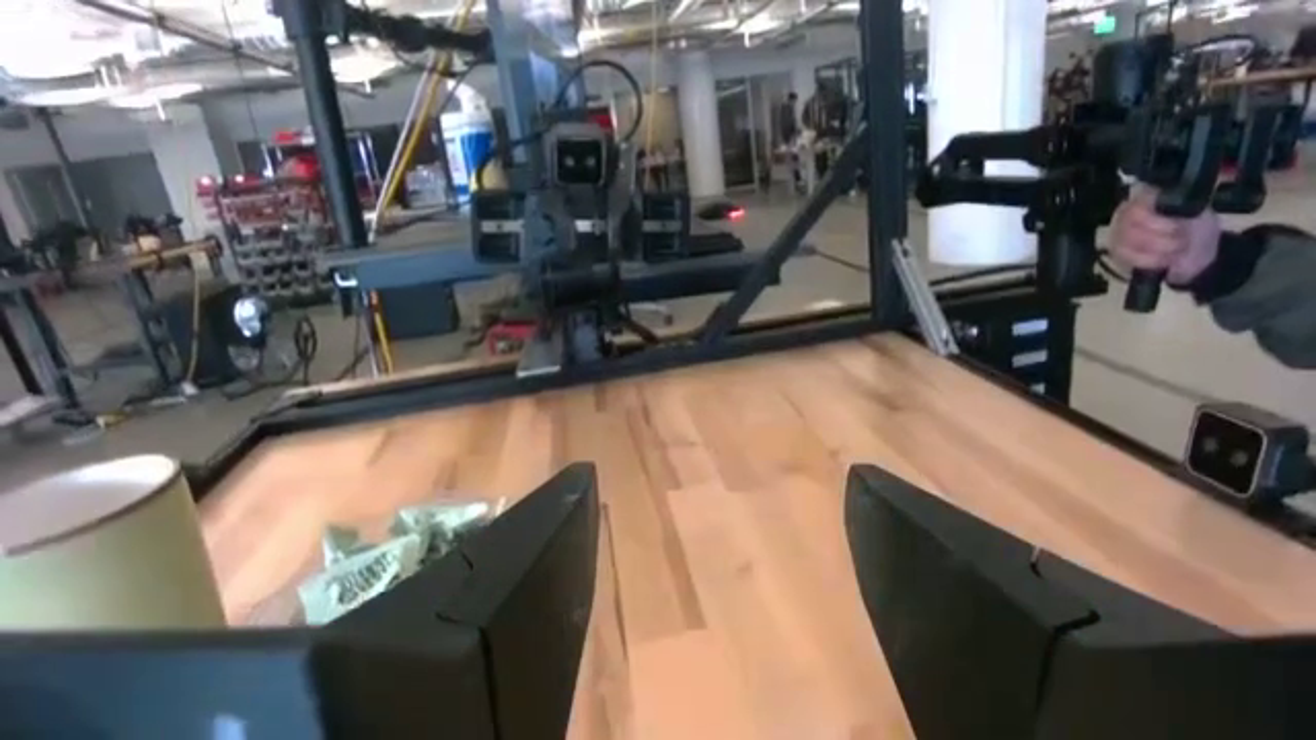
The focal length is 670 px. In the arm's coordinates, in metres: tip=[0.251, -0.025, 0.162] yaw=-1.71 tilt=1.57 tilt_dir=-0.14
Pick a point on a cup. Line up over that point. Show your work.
Cup: pixel (103, 545)
Spot straight below the gripper: below the image
Offset right in the image ≈ -0.289 m
Offset up in the image ≈ 0.168 m
Image right, in the arm's axes = (cos(yaw), sin(yaw)) = (cos(-1.71), sin(-1.71)) = (-0.139, -0.990)
Image up, in the arm's axes = (-sin(yaw), cos(yaw)) = (0.990, -0.139)
Move = offset right * image right + offset up * image up = -0.289 * (-0.139, -0.990) + 0.168 * (0.990, -0.139) = (0.206, 0.263) m
Goal = tip + move = (0.251, -0.025) + (0.206, 0.263) = (0.457, 0.238) m
Distance to move = sqrt(0.206^2 + 0.263^2) = 0.334 m
Lined up before the move (within 0.02 m)? 0.334 >= 0.02, so no
